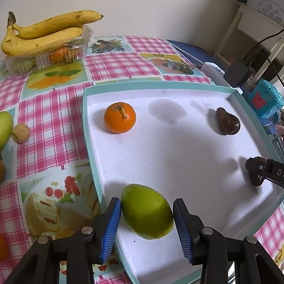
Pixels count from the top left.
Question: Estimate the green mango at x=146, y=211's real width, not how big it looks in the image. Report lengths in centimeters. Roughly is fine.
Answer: About 4 cm across.

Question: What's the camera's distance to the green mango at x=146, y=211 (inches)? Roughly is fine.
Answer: 4 in from the camera.

